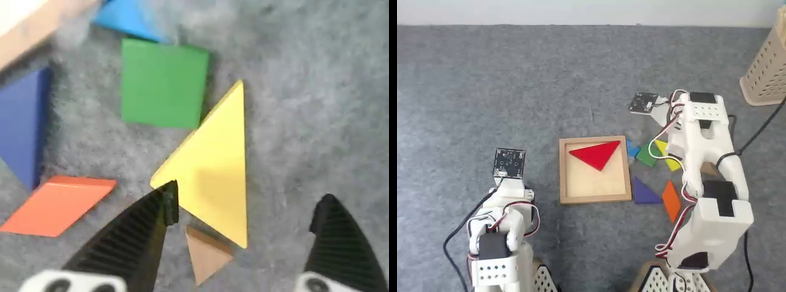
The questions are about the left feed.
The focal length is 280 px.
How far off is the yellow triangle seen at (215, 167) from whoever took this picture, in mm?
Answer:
140 millimeters
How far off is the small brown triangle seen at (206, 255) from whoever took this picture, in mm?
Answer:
171 millimeters
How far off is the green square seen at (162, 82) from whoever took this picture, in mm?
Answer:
122 millimeters
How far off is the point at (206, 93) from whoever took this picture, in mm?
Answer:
130 millimeters
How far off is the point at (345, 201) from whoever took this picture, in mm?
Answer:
160 millimeters
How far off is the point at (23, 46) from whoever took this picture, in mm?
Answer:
116 millimeters
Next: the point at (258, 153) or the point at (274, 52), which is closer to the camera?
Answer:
The point at (274, 52)
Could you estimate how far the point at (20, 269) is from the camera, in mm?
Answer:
181 millimeters
